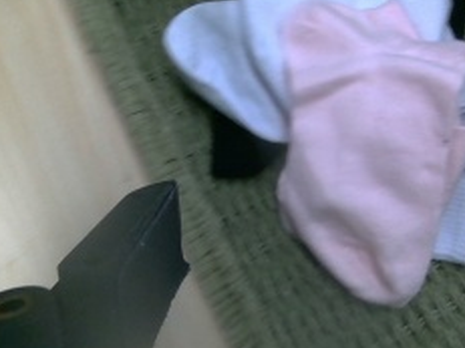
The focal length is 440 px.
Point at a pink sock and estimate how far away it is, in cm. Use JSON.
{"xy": [381, 137], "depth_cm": 21.4}
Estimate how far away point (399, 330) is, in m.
0.243
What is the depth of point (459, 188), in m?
0.247
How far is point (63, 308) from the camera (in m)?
0.066
